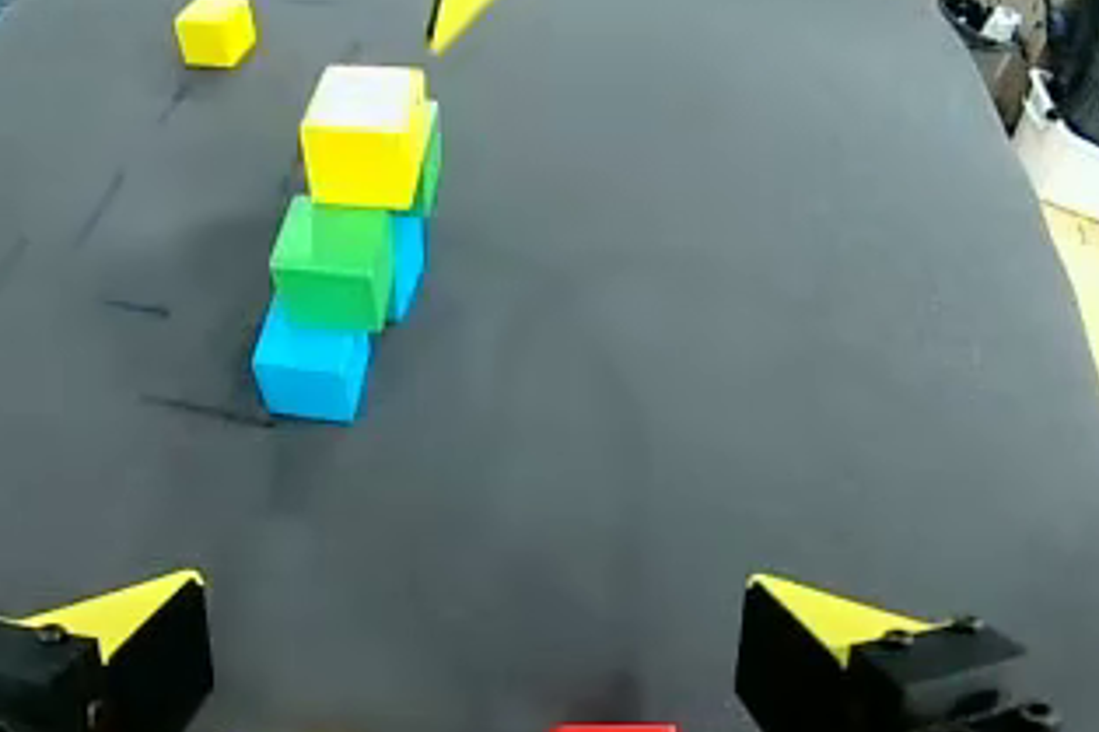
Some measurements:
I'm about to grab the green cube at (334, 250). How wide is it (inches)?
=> 1.3
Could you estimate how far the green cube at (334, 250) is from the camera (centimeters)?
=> 20.7
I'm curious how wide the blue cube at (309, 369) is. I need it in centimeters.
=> 3.6
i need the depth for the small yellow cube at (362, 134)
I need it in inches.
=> 7.6
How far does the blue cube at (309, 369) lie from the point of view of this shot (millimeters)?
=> 218
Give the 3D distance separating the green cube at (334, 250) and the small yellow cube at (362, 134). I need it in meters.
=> 0.034
